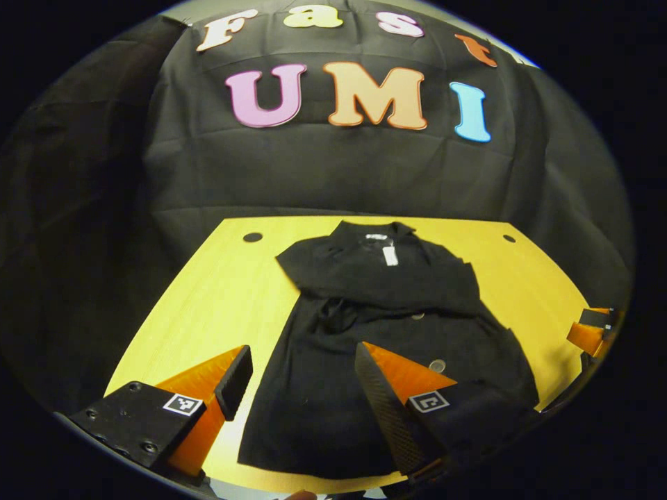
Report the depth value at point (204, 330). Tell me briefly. The depth is 26.6 centimeters.
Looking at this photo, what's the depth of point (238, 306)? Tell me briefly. 32.2 centimeters from the camera.
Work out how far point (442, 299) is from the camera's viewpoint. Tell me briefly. Roughly 30.2 centimeters.
